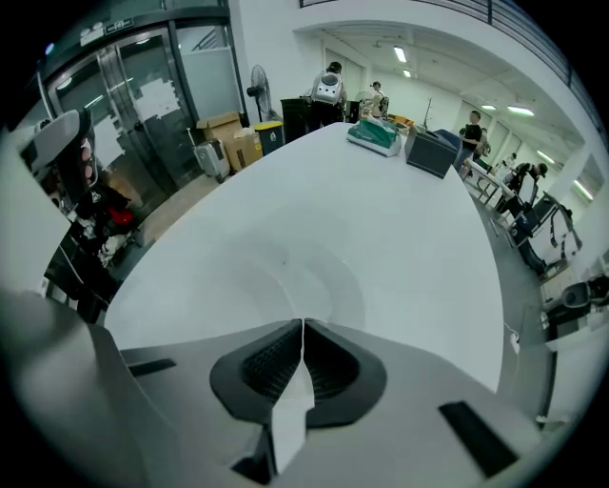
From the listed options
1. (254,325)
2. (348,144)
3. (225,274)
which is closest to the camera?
(254,325)

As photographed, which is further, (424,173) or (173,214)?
(173,214)

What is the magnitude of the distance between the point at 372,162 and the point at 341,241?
28.5cm

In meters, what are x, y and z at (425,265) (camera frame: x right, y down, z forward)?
(0.161, 0.023, 0.157)

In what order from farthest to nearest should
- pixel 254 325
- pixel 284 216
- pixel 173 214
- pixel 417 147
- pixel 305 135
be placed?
pixel 173 214 → pixel 305 135 → pixel 417 147 → pixel 284 216 → pixel 254 325

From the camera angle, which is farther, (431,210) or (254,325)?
(431,210)

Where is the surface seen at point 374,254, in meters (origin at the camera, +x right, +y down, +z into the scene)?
(0.087, 0.009, 0.170)

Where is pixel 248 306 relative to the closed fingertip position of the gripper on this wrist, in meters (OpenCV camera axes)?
(-0.053, 0.009, 0.034)

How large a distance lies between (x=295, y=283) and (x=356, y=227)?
11.6cm

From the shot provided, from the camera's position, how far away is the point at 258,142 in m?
1.657

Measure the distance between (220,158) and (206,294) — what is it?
77.66 inches

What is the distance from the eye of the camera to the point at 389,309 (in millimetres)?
131

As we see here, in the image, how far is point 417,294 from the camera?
0.137m

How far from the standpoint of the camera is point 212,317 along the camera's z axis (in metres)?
0.134

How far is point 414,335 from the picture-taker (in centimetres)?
11.2

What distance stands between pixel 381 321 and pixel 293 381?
0.334ft

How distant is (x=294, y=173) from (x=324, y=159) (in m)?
0.103

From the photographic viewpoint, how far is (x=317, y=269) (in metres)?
0.162

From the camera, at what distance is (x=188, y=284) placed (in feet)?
0.512

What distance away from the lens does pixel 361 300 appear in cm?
14.0

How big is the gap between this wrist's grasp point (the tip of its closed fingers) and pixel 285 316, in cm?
3.4

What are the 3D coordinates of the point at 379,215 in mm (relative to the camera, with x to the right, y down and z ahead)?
(117, -51, 209)

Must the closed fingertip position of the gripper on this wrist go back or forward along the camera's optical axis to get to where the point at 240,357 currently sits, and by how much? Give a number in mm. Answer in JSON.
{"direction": "back", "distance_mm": 51}

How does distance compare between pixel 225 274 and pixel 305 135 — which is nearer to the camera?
pixel 225 274

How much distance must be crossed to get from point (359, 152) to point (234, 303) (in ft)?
1.549

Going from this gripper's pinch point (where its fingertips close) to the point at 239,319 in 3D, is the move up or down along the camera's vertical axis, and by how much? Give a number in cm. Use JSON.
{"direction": "down", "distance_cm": 2.2}

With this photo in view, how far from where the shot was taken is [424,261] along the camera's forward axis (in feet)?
0.526
